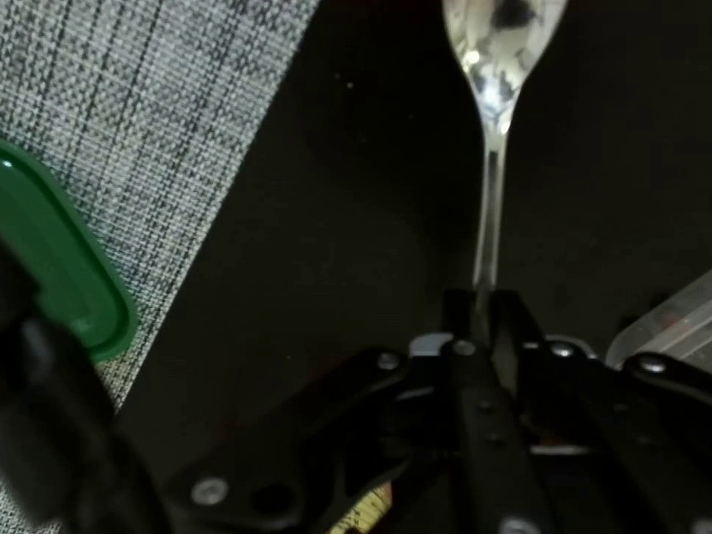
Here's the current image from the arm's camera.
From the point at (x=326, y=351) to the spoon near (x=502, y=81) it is 12.0 centimetres.
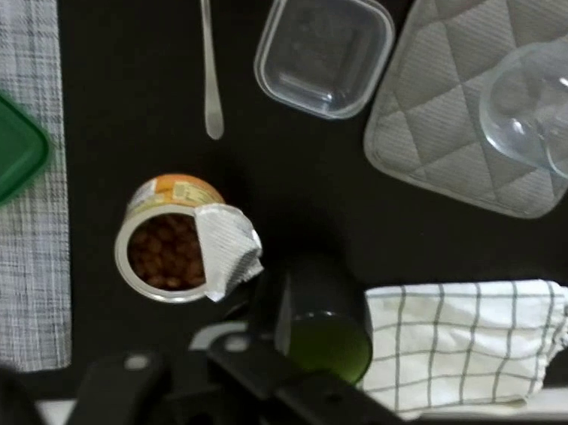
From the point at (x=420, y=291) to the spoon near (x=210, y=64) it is 28.7 centimetres.
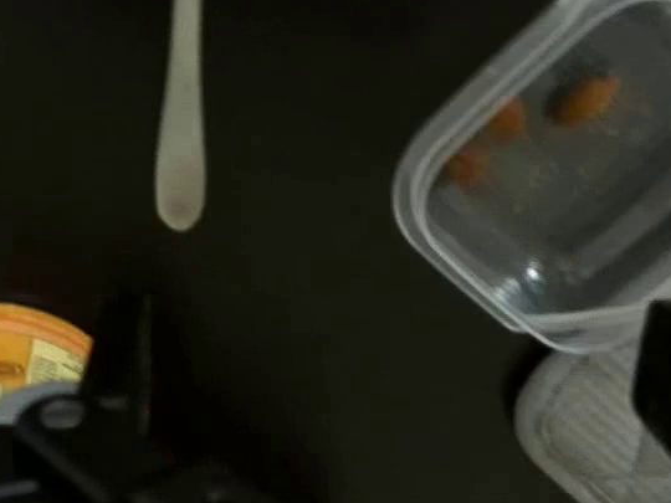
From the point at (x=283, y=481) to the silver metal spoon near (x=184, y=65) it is 15.4 centimetres.
